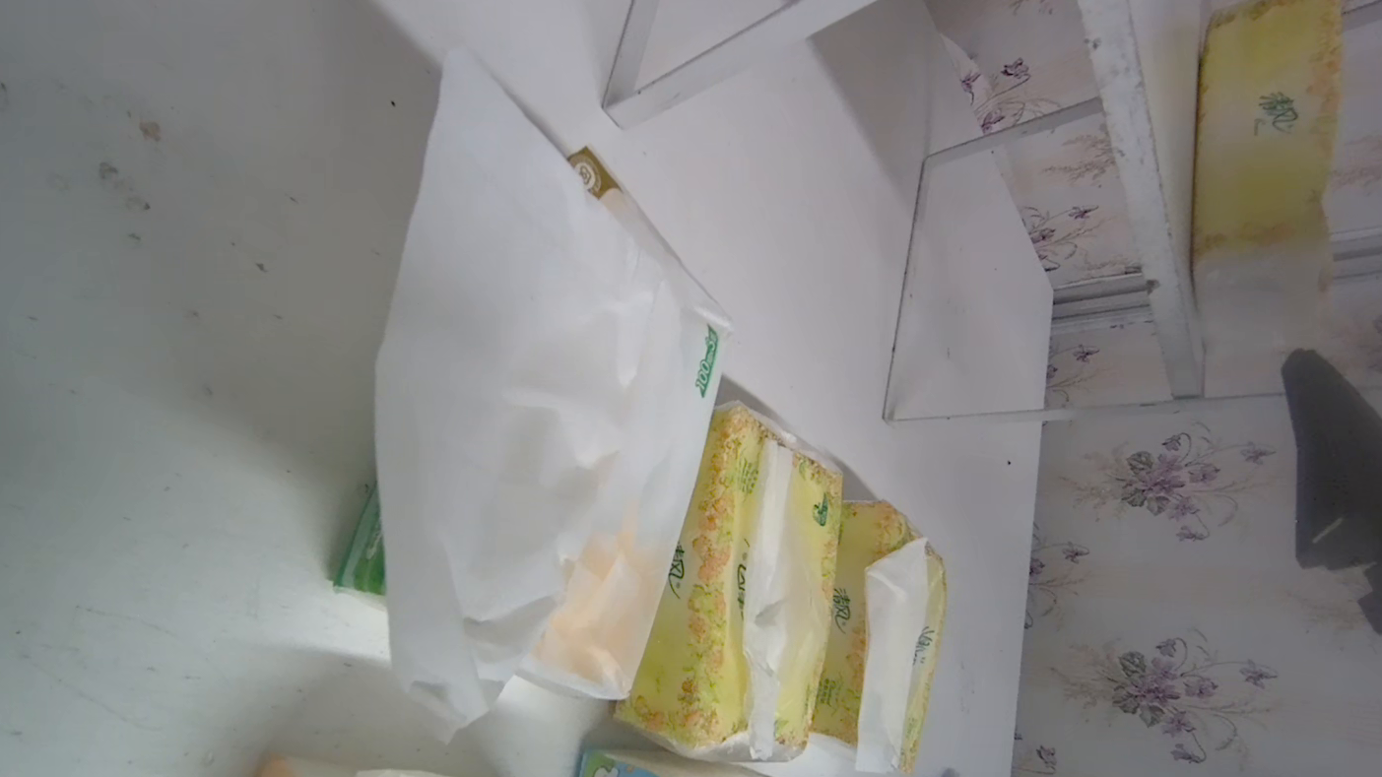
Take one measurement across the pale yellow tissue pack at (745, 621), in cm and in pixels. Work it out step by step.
Physical span ≈ 13.5 cm
Edge pixels: (701, 758), (803, 445)
Span in pixels = √((803 - 701)² + (758 - 445)²) = 329 px
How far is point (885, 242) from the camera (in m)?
0.45
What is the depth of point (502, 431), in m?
0.17
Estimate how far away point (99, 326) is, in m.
0.15
